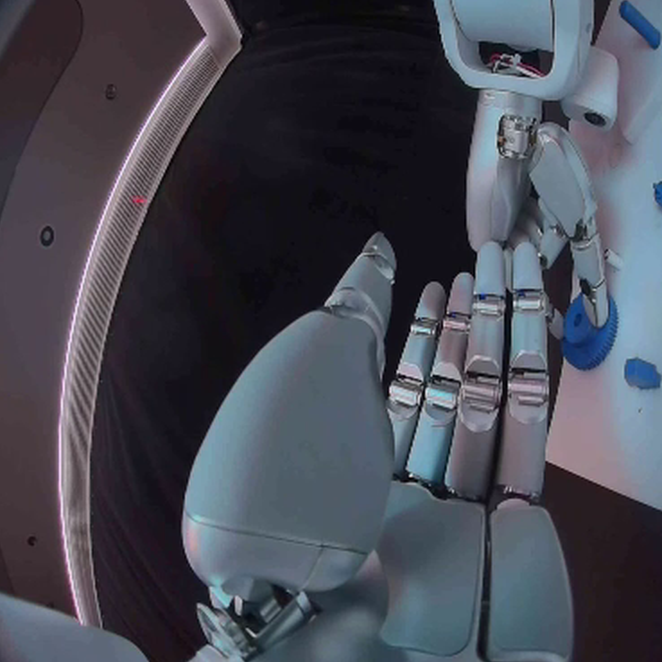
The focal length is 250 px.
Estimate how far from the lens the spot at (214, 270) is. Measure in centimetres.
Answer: approx. 77.5 cm
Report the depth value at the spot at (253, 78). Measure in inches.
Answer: approx. 38.3 in
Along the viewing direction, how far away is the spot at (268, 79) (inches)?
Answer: approx. 36.7 in
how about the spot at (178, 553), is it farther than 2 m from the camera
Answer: no
